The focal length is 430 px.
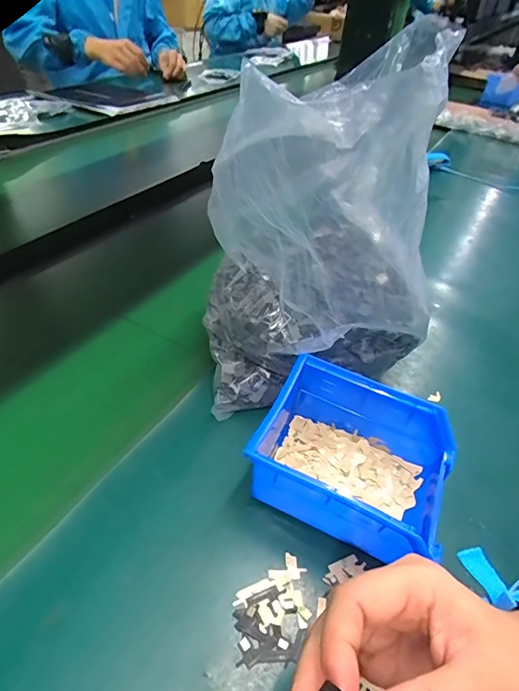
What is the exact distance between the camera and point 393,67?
32.6cm

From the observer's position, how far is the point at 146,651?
9.93 inches

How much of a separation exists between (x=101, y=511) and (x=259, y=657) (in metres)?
0.136

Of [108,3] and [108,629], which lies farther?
[108,3]

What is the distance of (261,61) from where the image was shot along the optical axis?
1834 mm

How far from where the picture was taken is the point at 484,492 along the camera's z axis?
353 mm

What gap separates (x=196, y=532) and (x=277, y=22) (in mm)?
2314

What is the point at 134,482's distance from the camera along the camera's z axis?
0.312 metres

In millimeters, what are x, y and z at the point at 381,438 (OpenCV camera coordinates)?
(102, 78, 356)

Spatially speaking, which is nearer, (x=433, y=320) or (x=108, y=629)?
(x=108, y=629)

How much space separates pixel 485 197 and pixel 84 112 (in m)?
0.910

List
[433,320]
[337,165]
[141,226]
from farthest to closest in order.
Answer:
[141,226], [433,320], [337,165]

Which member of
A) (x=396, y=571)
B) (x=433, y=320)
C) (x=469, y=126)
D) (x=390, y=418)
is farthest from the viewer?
(x=469, y=126)

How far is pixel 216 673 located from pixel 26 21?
4.866ft

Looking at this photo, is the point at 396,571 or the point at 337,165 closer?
the point at 396,571

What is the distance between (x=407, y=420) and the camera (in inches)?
13.15

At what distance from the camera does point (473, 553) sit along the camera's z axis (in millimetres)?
258

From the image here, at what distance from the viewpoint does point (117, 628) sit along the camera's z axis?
10.11 inches

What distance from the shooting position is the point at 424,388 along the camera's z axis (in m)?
0.430

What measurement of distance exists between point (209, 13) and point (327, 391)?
2180 millimetres

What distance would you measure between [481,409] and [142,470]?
326 mm

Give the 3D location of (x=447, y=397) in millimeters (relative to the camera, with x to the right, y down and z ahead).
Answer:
(188, 53, 426)

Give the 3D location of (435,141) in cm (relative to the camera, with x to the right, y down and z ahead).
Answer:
(47.7, -55.3, 115.3)
